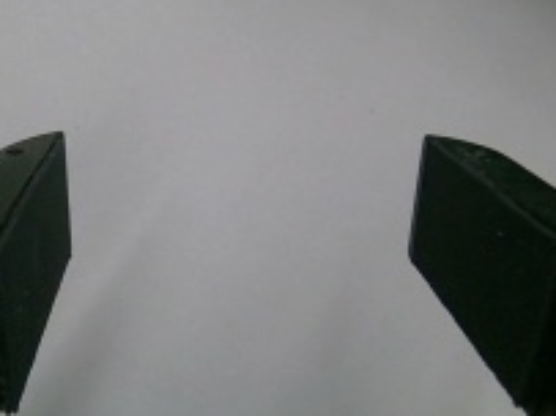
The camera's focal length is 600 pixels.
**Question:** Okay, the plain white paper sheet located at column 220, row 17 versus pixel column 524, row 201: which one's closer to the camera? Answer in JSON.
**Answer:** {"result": "pixel column 524, row 201"}

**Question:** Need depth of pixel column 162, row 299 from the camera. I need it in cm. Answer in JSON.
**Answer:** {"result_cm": 17.1}

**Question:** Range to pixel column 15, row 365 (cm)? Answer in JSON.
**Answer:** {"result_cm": 7.4}

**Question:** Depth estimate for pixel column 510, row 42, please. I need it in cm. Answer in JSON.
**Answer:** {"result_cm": 28.8}

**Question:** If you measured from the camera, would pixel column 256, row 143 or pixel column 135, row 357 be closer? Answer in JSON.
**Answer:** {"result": "pixel column 135, row 357"}

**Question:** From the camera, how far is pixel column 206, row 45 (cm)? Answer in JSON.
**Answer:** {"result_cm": 21.4}

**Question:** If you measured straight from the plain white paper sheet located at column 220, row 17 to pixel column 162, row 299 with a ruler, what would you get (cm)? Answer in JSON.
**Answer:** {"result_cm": 11.2}

